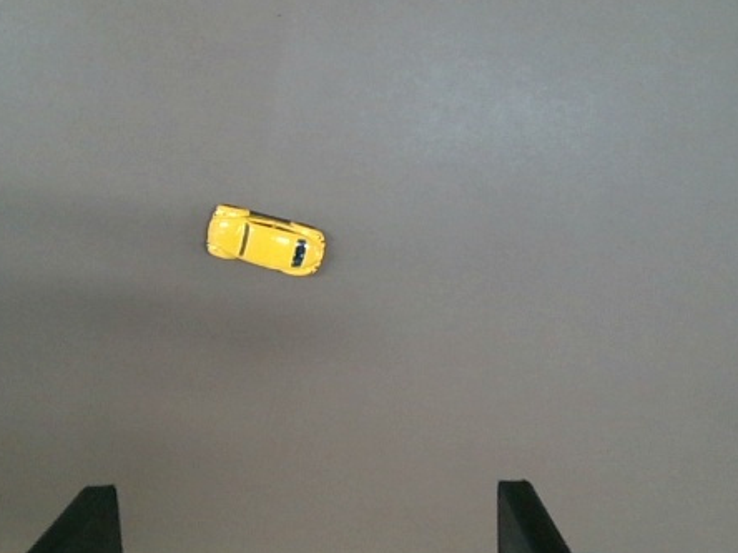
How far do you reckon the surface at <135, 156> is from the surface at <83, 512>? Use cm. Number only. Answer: 49.7
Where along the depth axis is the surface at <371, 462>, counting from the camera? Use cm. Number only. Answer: 63.3
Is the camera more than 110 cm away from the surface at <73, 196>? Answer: no
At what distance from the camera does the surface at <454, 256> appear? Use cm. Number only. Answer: 59.5
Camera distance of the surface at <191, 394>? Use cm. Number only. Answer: 62.0
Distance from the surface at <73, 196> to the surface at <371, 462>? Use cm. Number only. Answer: 37.8
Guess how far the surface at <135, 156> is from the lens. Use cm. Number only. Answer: 57.7
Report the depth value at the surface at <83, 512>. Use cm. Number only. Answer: 13.2
